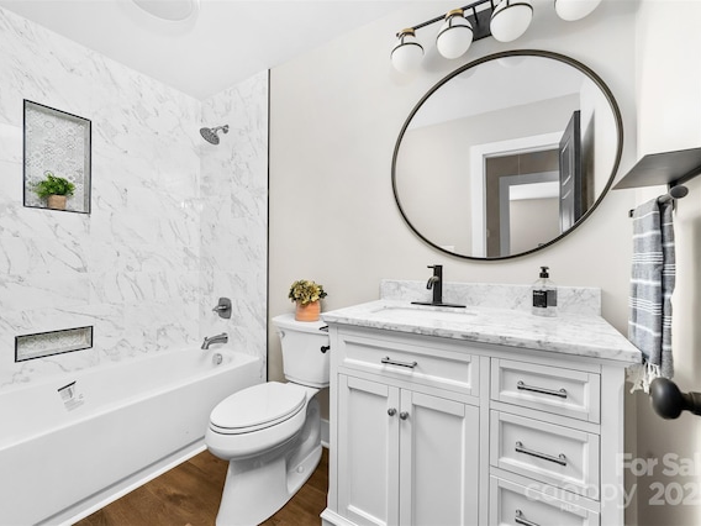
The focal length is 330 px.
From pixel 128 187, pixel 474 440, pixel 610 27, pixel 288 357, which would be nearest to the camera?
pixel 474 440

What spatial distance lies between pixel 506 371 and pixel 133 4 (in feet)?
8.02

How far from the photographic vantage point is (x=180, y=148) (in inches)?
102

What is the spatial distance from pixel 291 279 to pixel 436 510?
1.45 metres

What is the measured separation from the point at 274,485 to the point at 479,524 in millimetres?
941

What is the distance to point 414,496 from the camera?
118 centimetres

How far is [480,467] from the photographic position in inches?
41.3

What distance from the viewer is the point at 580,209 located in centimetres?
137

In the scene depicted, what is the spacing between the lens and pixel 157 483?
172cm

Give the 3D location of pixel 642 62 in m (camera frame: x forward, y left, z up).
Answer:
(1.23, -1.08, 0.74)

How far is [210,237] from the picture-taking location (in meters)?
2.65

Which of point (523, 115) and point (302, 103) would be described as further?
point (302, 103)

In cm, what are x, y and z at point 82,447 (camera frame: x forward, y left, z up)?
(150, 123, -84)

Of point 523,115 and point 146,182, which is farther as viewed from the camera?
point 146,182

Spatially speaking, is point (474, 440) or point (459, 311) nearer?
point (474, 440)

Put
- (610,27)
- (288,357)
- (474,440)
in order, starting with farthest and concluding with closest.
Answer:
(288,357), (610,27), (474,440)

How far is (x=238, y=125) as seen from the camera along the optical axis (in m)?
2.45

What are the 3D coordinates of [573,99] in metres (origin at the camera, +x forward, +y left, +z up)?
(1.39, -0.93, 0.69)

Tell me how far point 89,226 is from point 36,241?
11.0 inches

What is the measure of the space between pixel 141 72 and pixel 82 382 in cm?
212

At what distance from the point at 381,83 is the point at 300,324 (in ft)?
4.67

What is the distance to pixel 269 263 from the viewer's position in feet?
7.52

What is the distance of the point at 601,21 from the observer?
1.33 metres
